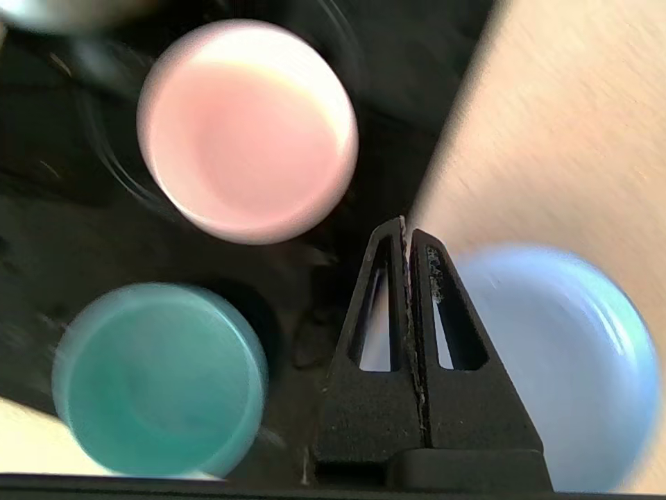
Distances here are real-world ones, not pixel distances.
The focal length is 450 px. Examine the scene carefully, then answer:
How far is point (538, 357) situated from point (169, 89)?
300 mm

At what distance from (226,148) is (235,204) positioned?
0.037 metres

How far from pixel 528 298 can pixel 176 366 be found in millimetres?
244

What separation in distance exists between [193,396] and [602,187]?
1.055 feet

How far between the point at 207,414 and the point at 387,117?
0.237m

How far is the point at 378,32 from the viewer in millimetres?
318

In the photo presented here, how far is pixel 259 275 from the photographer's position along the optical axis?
0.317m

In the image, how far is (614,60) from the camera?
0.316 meters

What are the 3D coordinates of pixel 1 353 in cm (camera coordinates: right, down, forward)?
(-22.4, 7.0, 31.6)

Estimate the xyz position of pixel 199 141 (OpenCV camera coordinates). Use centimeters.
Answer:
(-8.3, -6.8, 28.8)

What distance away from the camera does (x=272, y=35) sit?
0.893 feet

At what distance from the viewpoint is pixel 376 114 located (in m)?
0.319

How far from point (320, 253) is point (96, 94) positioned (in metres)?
0.187

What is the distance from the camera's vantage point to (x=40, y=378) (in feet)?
1.042

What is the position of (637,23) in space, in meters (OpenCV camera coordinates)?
(0.223, -0.166, 0.316)

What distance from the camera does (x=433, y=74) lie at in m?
0.319

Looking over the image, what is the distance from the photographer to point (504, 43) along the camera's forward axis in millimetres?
318

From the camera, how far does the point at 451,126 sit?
320mm
